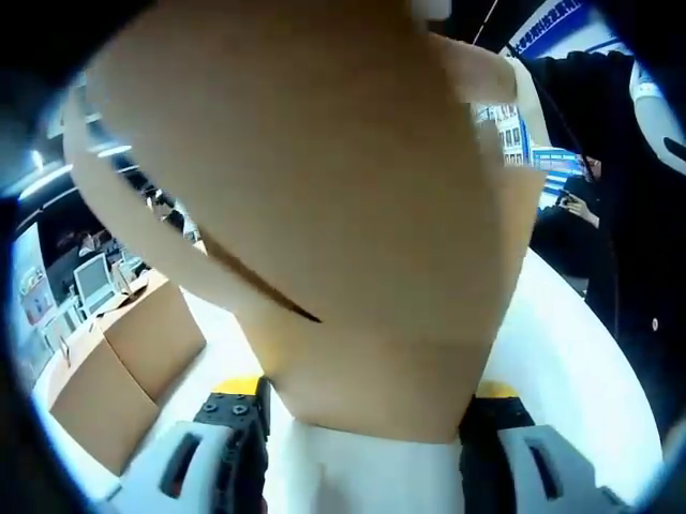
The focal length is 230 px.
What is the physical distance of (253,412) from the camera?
0.220 ft

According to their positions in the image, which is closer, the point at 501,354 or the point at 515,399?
the point at 515,399

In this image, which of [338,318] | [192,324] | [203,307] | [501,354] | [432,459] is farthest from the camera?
[203,307]

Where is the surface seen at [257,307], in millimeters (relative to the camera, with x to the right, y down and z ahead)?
(-33, 11, 68)

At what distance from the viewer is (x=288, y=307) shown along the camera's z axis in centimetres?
6.7

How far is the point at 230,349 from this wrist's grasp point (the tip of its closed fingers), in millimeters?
139

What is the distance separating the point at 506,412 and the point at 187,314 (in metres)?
0.254

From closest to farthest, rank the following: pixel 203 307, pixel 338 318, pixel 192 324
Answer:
1. pixel 338 318
2. pixel 192 324
3. pixel 203 307

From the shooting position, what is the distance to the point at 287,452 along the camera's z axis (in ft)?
0.316

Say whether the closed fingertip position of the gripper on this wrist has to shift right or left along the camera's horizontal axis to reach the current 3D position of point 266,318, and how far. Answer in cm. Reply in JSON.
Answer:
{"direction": "left", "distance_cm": 2.9}

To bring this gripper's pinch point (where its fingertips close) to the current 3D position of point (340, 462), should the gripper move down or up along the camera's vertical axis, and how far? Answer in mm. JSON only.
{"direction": "down", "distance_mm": 50}

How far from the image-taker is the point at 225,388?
0.080 metres

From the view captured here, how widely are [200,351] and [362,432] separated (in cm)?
18.7

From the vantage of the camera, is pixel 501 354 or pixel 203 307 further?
pixel 203 307

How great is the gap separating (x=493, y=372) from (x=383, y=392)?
10.0 cm

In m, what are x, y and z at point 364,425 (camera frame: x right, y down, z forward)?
(0.003, 0.074, 0.094)

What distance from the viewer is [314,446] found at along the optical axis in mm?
101

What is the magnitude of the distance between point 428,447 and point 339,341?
87mm

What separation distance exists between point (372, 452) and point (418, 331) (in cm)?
8.8

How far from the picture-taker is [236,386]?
0.083m

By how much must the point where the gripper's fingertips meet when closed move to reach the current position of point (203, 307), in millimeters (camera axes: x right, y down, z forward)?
(-226, -2, 147)

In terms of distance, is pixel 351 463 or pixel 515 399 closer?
pixel 515 399

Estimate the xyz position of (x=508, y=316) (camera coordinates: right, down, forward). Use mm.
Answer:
(135, 38, 171)

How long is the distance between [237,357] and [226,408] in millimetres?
128

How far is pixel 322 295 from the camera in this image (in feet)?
0.199

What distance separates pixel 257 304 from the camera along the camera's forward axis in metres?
0.067

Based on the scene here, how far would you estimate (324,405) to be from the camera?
0.297ft
